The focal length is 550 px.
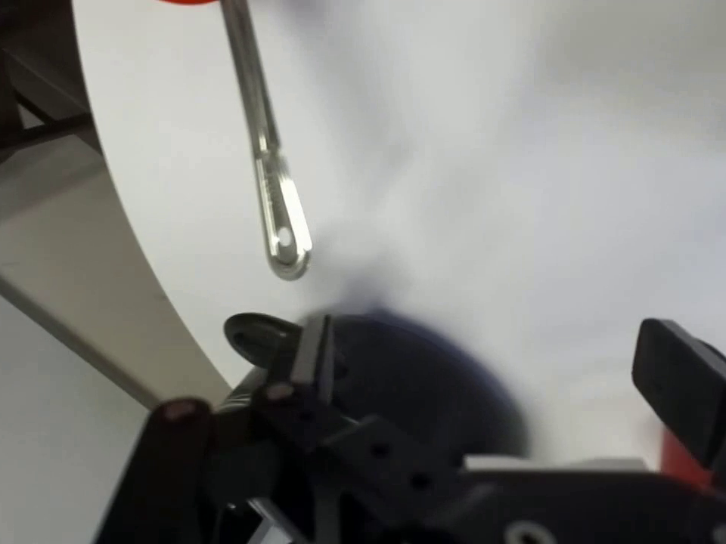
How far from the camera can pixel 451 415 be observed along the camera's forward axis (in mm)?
371

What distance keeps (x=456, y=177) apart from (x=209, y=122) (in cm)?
18.5

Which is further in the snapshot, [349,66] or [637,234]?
[349,66]

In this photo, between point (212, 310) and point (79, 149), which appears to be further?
point (79, 149)

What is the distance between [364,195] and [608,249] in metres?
0.154

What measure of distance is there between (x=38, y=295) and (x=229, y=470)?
4.585 ft

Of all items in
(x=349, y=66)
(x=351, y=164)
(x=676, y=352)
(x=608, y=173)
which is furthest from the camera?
(x=351, y=164)

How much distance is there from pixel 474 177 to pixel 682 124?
10.8 centimetres

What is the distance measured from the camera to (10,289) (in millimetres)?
1287

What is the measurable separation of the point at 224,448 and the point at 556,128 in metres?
0.244

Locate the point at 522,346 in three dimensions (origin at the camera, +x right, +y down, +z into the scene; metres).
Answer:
(0.109, 0.051, 0.377)

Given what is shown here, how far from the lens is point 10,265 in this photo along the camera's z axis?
132.0cm

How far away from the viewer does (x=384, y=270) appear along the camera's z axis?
0.397m

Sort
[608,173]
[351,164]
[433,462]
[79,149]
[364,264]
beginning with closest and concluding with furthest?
[433,462] → [608,173] → [351,164] → [364,264] → [79,149]

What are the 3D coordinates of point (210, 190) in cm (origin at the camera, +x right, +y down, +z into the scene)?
(-11.9, -6.4, 43.8)

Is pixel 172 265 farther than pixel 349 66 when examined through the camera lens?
Yes

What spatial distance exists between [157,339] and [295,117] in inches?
43.97

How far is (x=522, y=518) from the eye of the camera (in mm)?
74

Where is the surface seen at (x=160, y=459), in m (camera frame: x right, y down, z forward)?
(-0.033, 0.031, 0.093)

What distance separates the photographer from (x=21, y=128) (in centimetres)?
130.2

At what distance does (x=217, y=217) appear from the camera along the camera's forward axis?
17.80 inches

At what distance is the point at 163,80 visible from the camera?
1.300ft

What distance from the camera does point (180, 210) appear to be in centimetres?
47.2
